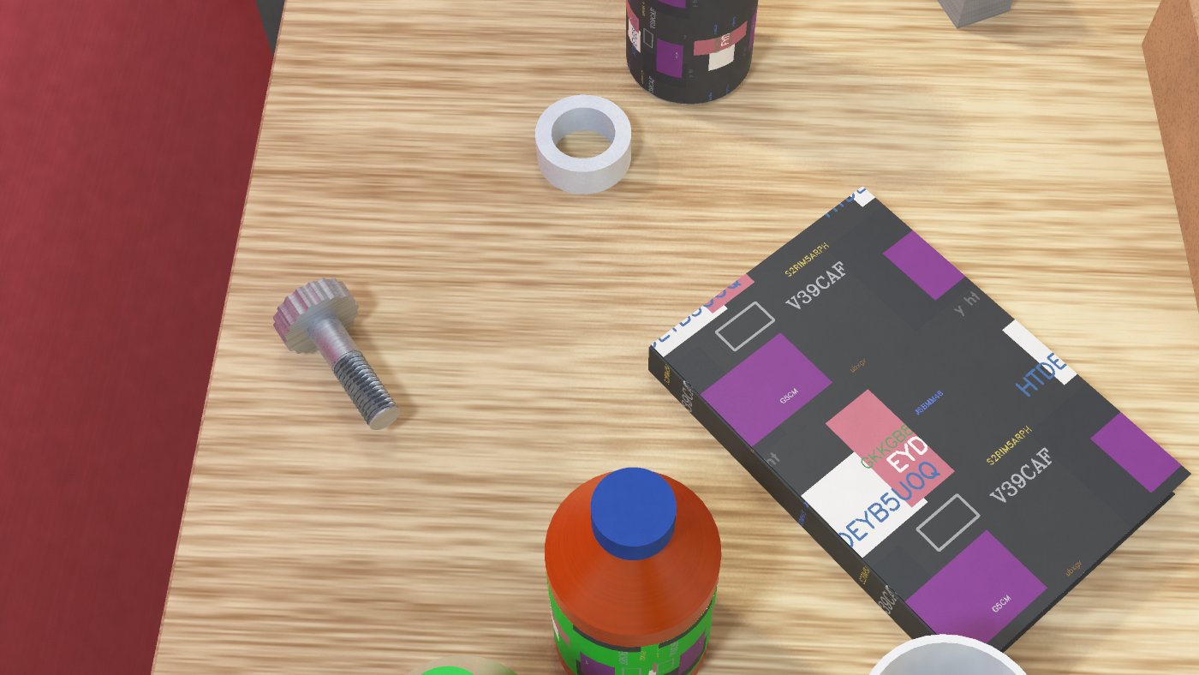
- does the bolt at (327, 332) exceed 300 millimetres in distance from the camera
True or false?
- True
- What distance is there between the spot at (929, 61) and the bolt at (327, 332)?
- 349 millimetres
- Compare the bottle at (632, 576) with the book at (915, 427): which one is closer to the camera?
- The bottle
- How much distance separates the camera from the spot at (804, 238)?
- 708 millimetres
